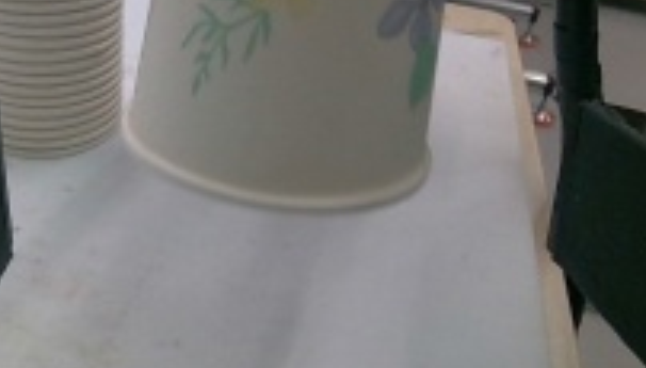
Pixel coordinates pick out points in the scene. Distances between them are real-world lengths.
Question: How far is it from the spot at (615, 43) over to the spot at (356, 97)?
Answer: around 262.9cm

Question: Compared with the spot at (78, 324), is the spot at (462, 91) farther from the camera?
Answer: yes

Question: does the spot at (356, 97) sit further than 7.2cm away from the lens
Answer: yes

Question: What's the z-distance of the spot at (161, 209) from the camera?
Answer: around 28.5cm

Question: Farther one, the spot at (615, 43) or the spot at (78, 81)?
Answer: the spot at (615, 43)

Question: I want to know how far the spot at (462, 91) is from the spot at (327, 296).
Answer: around 20.7cm

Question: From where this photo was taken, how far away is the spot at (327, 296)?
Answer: around 26.1cm

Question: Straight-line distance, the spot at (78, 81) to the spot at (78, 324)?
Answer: around 11.2cm

